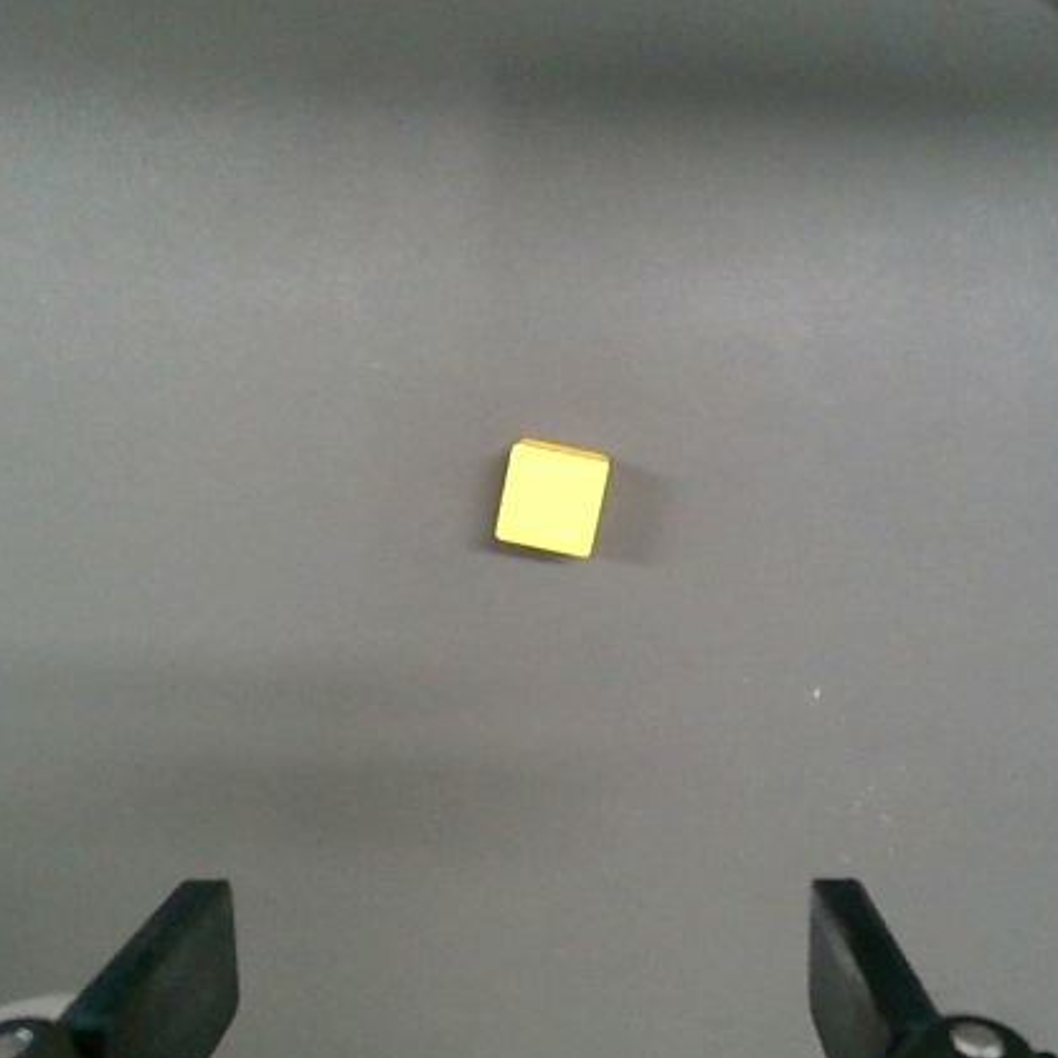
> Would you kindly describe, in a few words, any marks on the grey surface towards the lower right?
Small scattered white specks
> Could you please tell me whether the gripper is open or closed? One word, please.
Open
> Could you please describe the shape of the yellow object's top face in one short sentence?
It is a square with slightly rounded corners.
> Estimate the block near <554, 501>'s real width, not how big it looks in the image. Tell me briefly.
About 54 mm, judging by the image.
